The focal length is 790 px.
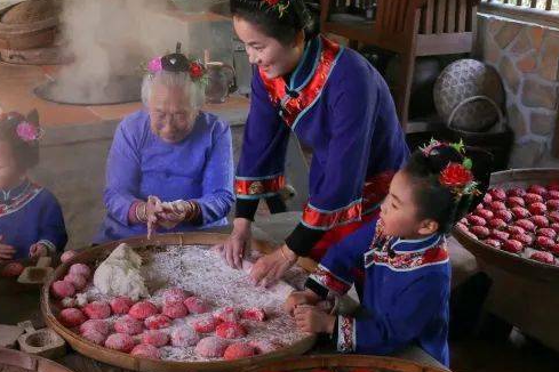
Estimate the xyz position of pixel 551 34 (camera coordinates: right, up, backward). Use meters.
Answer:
(1.90, 1.06, -5.99)

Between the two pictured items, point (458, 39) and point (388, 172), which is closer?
point (388, 172)

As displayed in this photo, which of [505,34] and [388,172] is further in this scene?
[505,34]

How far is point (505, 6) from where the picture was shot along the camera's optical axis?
656 centimetres

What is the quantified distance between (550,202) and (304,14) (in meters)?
2.15

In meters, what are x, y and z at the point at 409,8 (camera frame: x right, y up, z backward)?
(0.93, 1.28, -6.05)

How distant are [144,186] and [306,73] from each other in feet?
3.60

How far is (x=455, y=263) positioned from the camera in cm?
378

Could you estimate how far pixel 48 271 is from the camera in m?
2.52

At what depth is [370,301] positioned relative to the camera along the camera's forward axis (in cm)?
228

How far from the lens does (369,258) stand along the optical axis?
2.32 m

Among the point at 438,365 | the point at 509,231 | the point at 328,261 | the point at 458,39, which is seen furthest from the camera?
the point at 458,39

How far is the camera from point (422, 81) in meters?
6.45

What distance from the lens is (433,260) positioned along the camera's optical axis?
2245 millimetres

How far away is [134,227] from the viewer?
3247mm

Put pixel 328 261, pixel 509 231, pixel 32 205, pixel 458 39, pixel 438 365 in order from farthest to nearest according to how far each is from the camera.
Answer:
pixel 458 39 → pixel 509 231 → pixel 32 205 → pixel 328 261 → pixel 438 365

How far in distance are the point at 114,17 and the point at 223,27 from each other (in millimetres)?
1240

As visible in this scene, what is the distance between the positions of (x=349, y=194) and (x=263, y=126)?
448 mm

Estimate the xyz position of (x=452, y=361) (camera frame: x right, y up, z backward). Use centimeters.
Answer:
(83, -86, -394)

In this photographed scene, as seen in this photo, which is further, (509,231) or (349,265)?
(509,231)

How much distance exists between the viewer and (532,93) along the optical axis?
6.18 meters

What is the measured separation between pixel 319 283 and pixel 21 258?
125 centimetres

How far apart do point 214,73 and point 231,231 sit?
222cm
